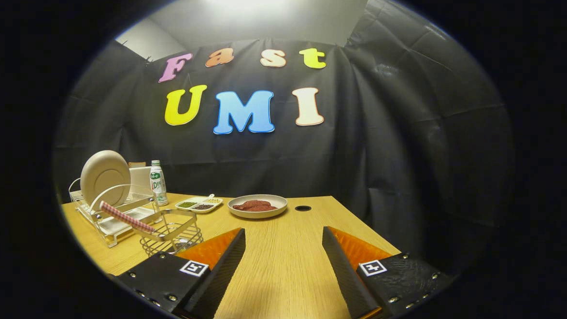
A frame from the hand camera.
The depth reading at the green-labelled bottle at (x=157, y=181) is 0.459m.
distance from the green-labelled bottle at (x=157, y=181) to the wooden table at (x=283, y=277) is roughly 0.579m
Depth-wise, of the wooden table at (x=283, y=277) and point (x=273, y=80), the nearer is the wooden table at (x=283, y=277).
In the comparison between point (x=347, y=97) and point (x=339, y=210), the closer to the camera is point (x=339, y=210).
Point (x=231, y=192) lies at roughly 0.832m from the camera.
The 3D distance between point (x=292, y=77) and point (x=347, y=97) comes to 0.389m.
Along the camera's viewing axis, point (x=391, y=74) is 0.557m out.
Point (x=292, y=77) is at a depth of 0.919m.
